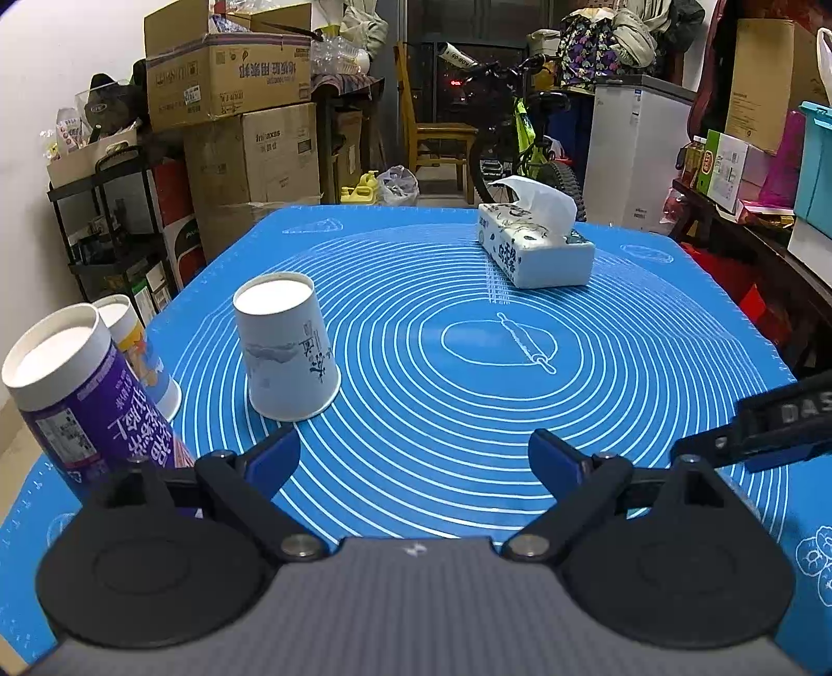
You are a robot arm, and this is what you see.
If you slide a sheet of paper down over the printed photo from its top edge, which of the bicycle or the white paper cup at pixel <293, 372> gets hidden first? the bicycle
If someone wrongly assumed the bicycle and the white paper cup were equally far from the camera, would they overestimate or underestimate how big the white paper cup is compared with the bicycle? overestimate
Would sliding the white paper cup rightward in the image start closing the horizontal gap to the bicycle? yes
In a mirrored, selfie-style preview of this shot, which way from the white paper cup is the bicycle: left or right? left
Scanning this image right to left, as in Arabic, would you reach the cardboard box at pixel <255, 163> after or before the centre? after
